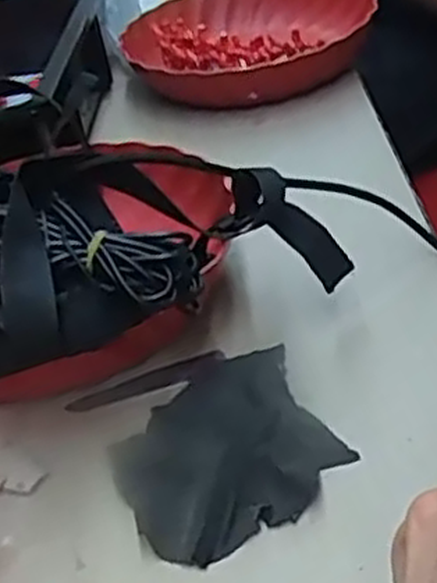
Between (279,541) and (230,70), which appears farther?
(230,70)

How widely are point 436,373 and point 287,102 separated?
1.173 feet

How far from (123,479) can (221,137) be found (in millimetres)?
369

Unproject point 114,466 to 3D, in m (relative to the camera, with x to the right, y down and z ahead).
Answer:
(-0.052, 0.090, 0.445)

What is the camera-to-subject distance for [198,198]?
626 mm

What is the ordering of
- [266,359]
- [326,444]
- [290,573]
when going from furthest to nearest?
[266,359] → [326,444] → [290,573]

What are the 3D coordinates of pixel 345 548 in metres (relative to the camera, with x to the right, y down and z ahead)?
(0.057, 0.116, 0.381)

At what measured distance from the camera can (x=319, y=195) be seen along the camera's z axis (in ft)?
1.61

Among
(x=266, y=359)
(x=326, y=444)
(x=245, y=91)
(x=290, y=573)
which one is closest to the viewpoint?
(x=290, y=573)

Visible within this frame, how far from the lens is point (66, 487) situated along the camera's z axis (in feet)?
1.46

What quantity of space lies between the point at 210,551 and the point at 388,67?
70.0 cm

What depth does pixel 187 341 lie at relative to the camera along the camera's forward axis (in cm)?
52.6

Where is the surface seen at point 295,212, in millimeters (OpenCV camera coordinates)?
(45, -46, 493)

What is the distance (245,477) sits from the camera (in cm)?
40.5

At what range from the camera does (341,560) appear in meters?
0.38

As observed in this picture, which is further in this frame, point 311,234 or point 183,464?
point 311,234

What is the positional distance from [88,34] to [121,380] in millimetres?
372

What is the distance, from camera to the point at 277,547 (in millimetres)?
392

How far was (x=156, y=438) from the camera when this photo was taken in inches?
17.61

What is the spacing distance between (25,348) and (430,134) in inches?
29.79

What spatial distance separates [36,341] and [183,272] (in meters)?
0.08

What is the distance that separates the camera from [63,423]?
1.591 ft

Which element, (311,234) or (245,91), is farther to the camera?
(245,91)
